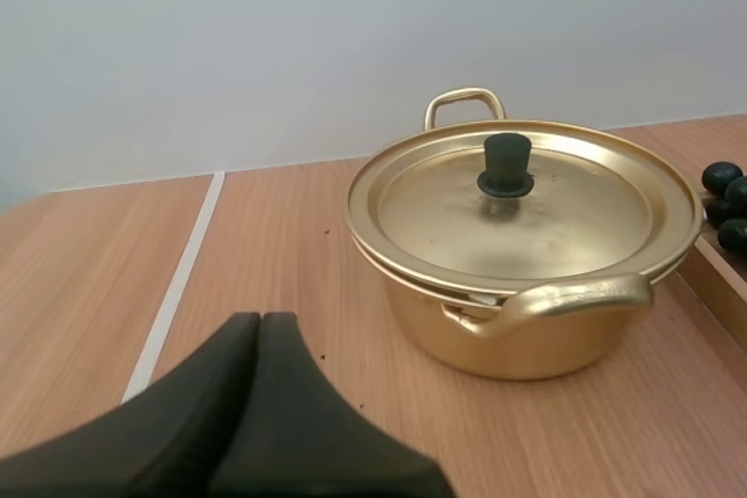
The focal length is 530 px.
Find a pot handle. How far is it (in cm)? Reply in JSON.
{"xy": [625, 295], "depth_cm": 18.1}
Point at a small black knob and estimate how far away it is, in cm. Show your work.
Location: (505, 179)
Edges: (506, 133), (506, 196)
Span in pixels = 196 − 133 = 63 px
Real span ≈ 3.2 cm
Depth = focal length × real span ÷ span in pixels = 530 × 3.2 ÷ 63 = 26.9 cm
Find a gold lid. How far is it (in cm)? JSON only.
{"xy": [606, 210], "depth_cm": 25.3}
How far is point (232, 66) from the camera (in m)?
0.454
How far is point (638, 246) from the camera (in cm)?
23.1
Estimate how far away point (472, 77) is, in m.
0.451
